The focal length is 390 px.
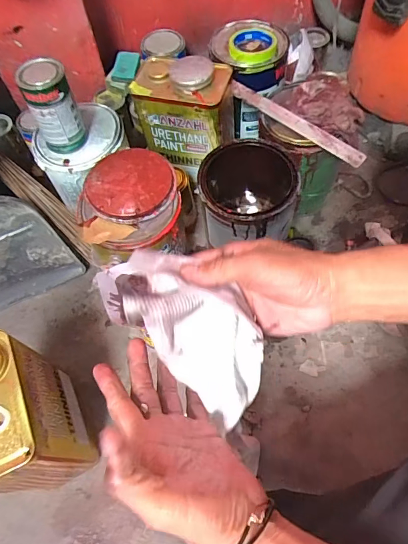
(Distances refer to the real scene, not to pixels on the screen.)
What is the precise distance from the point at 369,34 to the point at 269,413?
76.2 centimetres

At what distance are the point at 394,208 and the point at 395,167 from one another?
97mm

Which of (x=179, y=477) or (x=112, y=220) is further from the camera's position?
(x=112, y=220)

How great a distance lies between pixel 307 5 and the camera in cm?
95.0

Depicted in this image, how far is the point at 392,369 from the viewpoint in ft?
2.201

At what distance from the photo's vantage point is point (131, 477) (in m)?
0.257

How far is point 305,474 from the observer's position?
0.595 m

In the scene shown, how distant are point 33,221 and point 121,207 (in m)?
0.322

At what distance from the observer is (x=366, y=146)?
91.1 centimetres

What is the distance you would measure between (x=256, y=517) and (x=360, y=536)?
0.102 meters

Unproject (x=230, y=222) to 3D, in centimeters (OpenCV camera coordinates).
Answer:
(4.1, -7.7, 61.5)

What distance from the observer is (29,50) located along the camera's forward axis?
722 mm

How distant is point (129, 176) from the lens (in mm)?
597

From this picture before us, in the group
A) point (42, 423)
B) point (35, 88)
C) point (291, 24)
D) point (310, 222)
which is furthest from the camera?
point (291, 24)

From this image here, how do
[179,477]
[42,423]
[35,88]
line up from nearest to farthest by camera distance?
[179,477], [42,423], [35,88]

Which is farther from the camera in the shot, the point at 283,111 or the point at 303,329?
the point at 283,111

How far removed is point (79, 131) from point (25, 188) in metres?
0.204

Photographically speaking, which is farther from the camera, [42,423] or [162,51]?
[162,51]

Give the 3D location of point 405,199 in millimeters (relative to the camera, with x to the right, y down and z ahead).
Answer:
(427, -153, 825)

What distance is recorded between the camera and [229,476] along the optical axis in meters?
0.308

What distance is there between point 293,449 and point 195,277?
16.54 inches

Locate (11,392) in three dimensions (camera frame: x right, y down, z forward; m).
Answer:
(-0.217, 0.136, 0.440)

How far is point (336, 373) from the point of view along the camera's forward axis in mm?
677
